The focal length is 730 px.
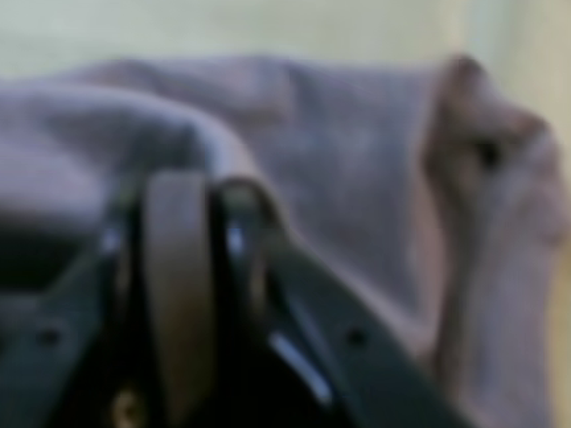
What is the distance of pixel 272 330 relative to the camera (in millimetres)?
91

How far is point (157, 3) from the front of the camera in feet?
0.87

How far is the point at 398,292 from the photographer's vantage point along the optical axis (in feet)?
0.63

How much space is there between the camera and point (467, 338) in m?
0.19

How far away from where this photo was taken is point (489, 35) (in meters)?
0.27

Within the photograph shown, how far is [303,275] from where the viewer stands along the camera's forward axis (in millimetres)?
96
